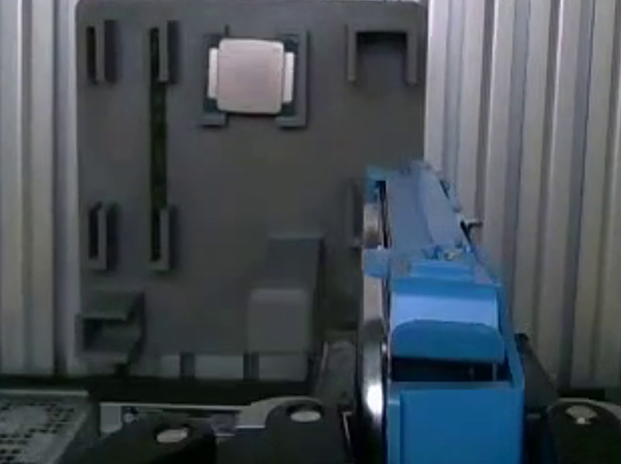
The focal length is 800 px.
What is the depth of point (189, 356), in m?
0.492
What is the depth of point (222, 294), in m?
0.484
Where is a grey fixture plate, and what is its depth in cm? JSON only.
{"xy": [246, 240], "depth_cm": 48.2}
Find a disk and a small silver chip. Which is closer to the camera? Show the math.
Disk: at (435, 338), depth: about 12.8 cm
Small silver chip: at (254, 79), depth: about 45.8 cm
Depths: 12.8 < 45.8
Closer to the camera: disk
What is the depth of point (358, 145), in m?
0.477
